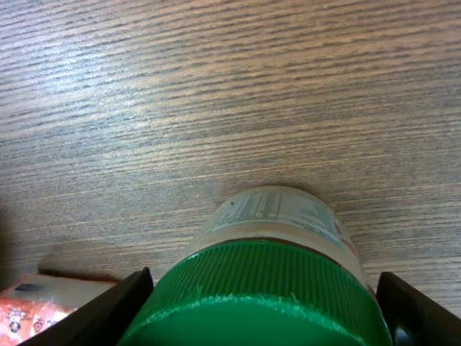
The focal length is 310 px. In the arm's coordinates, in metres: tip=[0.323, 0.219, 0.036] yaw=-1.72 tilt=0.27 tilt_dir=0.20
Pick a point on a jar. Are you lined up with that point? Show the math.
Jar: at (272, 216)
Where the gripper would land: (273, 231)
Gap right in the picture ~ 0.002 m
Gap up in the picture ~ 0.020 m
Picture right, in the arm's axes = (cos(yaw), sin(yaw)) = (cos(-1.72), sin(-1.72)) = (-0.149, -0.989)
Picture up, in the arm's axes = (-sin(yaw), cos(yaw)) = (0.989, -0.149)
Move = gap right * picture right + gap up * picture up = 0.002 * (-0.149, -0.989) + 0.020 * (0.989, -0.149) = (0.019, -0.005) m
New position = tip + move = (0.323, 0.219) + (0.019, -0.005) = (0.342, 0.214) m
Distance to move = sqrt(0.019**2 + (-0.005)**2) = 0.01965 m
Lined up (within 0.02 m)? 0.01965 < 0.02, so yes
